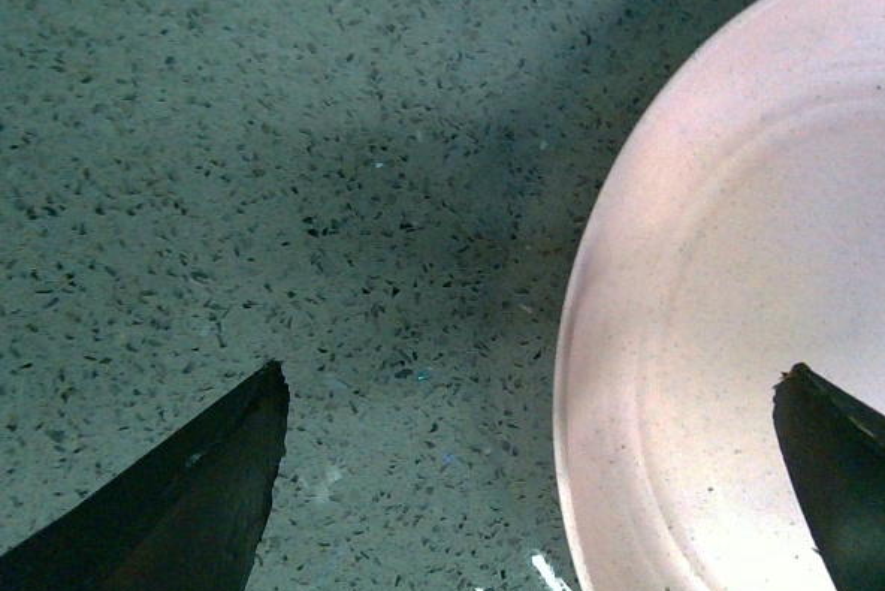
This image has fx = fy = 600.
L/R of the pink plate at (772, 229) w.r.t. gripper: right
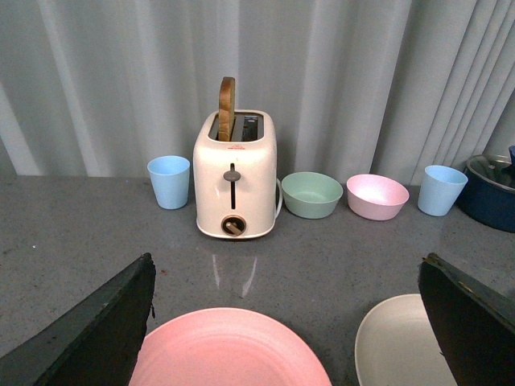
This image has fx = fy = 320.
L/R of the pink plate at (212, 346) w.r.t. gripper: left
